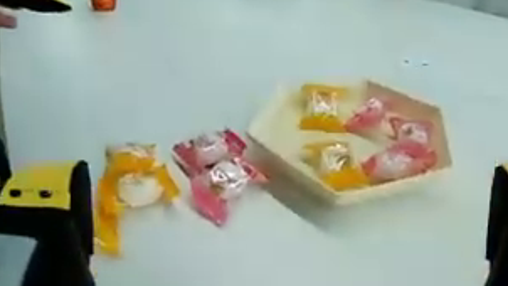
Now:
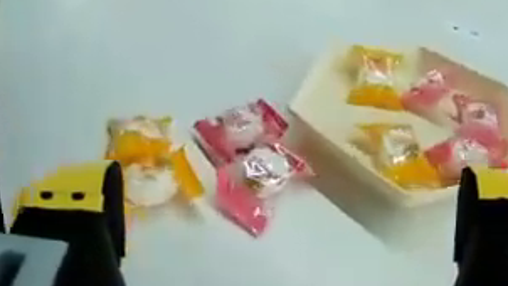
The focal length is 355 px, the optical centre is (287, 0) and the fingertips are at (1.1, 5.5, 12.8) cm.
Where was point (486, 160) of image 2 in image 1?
[407, 168]
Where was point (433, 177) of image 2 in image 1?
[364, 181]
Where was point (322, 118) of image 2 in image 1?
[275, 140]
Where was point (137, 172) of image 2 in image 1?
[128, 180]
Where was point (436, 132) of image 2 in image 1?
[370, 147]
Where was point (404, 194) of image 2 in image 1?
[336, 194]
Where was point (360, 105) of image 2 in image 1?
[308, 129]
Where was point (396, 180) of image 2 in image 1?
[330, 185]
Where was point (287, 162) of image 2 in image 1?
[244, 171]
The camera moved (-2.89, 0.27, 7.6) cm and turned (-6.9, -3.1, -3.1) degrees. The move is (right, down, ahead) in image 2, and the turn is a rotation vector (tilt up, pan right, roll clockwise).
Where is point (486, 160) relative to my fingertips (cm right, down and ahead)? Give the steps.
In image 1: (407, 168)
Lens distortion: too large to triangulate
Estimated depth ≈ 20.5 cm
Right of the camera ≈ 14.2 cm
Down from the camera ≈ 11.4 cm
Offset = (right, down, depth) - fingertips = (14.2, 11.4, 20.5) - (1.1, 5.5, 12.8) = (13.1, 5.9, 7.7) cm
Would closing now pinch that exact spot? no
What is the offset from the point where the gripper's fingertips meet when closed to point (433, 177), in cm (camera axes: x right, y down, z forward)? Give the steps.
In image 1: (364, 181)
Lens distortion: too large to triangulate
Estimated depth ≈ 20.9 cm
Right of the camera ≈ 10.1 cm
Down from the camera ≈ 12.3 cm
Offset = (right, down, depth) - fingertips = (10.1, 12.3, 20.9) - (1.1, 5.5, 12.8) = (9.0, 6.8, 8.1) cm
Would closing now pinch that exact spot? no
